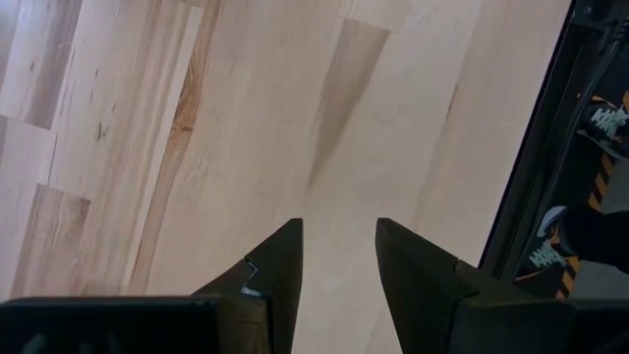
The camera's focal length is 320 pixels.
Find the distance between the spot at (472, 272) and the spot at (416, 67). In m, please. Tell me briefly.
Answer: Just about 0.166 m.
Say the depth of the spot at (575, 236). In m, please. Tell me briefly.
Answer: It's roughly 0.197 m from the lens.
Distance, the spot at (133, 46) to the spot at (121, 78)? In m, please. Tell me briefly.
Answer: Straight line: 0.023 m.
What distance separates the spot at (300, 46) from the camera? In m, please. Tell me briefly.
Answer: I'd estimate 0.207 m.
